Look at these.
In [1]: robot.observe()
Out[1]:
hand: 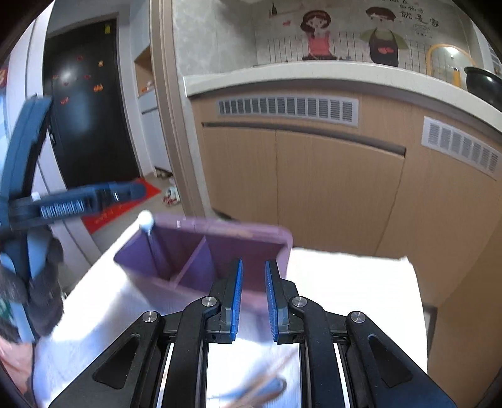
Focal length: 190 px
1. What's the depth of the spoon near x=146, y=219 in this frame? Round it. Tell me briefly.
21cm or so.
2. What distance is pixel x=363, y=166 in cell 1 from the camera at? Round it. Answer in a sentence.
It's roughly 50cm from the lens.
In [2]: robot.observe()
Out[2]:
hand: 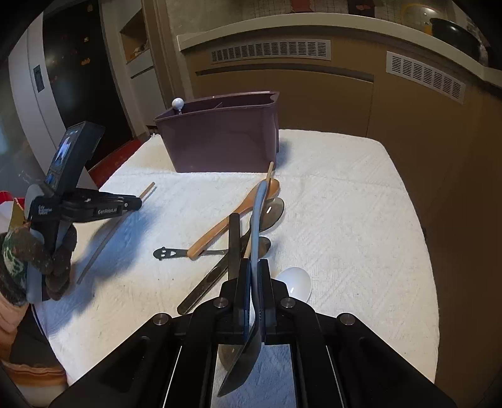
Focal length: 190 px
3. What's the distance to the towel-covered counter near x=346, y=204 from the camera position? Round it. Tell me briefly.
23cm, roughly.
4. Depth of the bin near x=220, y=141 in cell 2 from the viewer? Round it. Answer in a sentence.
It's roughly 26cm from the lens.
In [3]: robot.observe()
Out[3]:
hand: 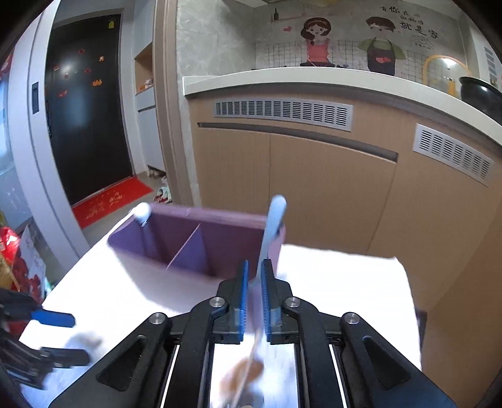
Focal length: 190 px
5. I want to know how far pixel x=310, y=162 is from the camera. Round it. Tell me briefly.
Looks like 62cm.
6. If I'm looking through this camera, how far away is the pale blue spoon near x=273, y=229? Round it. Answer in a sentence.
It's about 18cm away.
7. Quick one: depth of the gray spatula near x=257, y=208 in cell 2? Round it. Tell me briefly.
Roughly 16cm.
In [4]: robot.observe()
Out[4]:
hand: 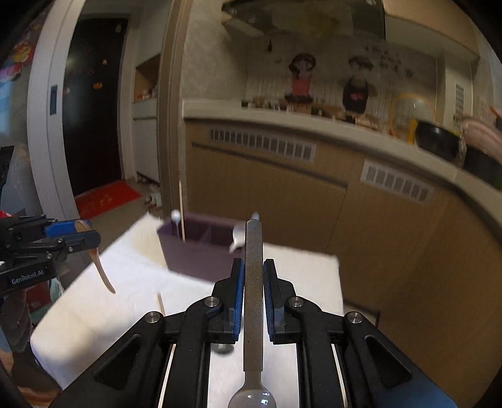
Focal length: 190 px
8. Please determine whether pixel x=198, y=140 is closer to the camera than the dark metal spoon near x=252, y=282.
nope
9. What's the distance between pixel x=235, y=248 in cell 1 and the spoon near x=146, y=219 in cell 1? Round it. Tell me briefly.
Just about 12cm.
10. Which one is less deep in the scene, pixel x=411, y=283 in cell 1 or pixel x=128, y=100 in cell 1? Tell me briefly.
Pixel x=411, y=283 in cell 1, by the look of it.
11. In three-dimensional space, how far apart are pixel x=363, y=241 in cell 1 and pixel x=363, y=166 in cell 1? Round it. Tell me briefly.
Around 28cm.
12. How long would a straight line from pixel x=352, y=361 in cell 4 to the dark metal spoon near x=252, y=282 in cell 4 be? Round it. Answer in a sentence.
It's about 8cm.
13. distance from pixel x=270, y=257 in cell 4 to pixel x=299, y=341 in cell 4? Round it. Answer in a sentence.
I get 41cm.
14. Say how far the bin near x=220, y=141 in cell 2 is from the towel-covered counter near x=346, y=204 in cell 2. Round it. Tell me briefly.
About 19cm.
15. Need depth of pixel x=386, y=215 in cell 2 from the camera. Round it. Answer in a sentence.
It's roughly 21cm from the lens.
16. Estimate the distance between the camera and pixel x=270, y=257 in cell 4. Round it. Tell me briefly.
Approximately 47cm.
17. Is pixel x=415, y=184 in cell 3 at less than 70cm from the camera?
yep
